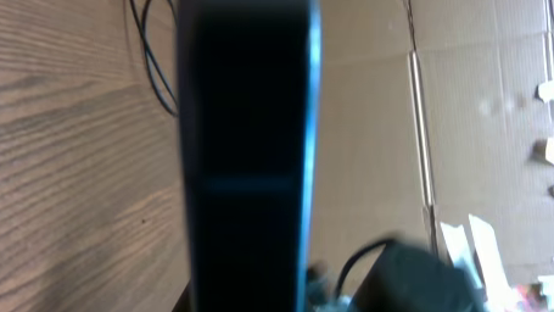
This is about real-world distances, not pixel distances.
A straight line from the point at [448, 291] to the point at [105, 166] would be 27.7 cm long.
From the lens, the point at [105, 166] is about 33.5 cm away.
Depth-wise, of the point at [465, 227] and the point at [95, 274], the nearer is the point at [95, 274].
